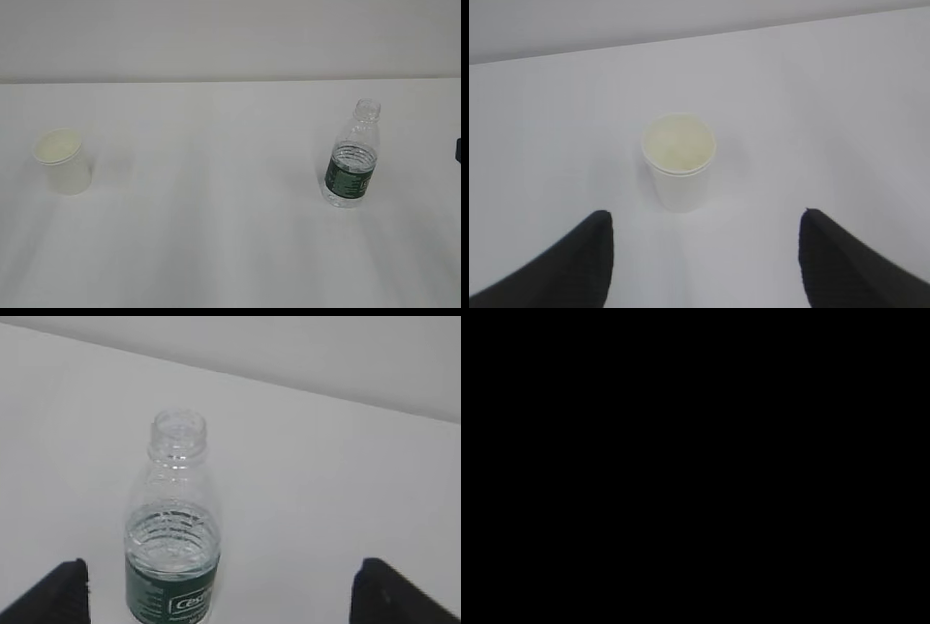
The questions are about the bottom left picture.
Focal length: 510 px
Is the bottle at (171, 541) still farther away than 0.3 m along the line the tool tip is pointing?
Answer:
no
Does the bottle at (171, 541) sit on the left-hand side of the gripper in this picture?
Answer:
yes
